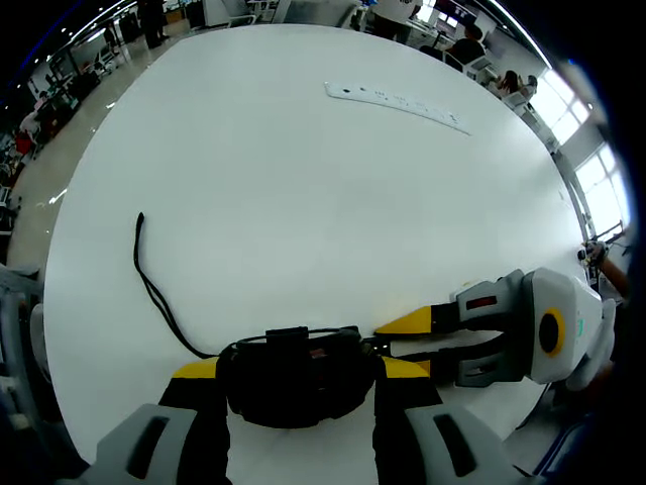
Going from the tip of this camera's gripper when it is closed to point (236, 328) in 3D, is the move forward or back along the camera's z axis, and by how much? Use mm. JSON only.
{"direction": "forward", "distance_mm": 50}

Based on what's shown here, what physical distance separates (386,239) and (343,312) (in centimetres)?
8.0

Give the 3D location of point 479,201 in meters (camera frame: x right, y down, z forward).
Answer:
(0.247, -0.078, 0.226)

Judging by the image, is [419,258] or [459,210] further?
[459,210]

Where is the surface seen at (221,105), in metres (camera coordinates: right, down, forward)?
(-0.124, -0.215, 0.232)

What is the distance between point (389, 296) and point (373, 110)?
25.9 cm

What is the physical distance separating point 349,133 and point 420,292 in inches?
7.85

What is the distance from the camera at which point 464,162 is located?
9.63 inches

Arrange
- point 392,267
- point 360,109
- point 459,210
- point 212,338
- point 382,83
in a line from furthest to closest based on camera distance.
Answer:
point 382,83 > point 360,109 > point 459,210 > point 392,267 > point 212,338

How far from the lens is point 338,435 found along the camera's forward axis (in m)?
0.14

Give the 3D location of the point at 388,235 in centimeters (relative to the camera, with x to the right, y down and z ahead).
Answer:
(7.7, -1.9, 19.7)

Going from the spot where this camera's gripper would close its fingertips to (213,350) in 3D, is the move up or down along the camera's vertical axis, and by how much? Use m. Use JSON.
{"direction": "down", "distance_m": 0.023}

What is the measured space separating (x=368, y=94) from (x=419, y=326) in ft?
1.10

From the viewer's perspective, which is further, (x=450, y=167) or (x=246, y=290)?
(x=450, y=167)

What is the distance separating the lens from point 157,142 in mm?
210

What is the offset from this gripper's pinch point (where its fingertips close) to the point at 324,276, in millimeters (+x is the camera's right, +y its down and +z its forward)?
(10, -41, 67)

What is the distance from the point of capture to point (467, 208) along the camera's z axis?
0.719 ft

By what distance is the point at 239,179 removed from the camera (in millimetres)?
201

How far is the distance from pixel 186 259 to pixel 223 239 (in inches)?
1.63

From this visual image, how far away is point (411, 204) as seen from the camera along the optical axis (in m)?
0.21

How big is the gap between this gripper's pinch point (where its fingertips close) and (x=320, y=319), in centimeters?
5.8

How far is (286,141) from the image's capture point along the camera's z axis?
0.22 metres

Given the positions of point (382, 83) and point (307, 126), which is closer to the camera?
point (307, 126)

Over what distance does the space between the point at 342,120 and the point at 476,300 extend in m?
0.25

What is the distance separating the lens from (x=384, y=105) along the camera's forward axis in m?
0.26

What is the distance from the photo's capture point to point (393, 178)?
216 mm

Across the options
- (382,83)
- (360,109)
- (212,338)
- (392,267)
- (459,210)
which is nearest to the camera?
(212,338)
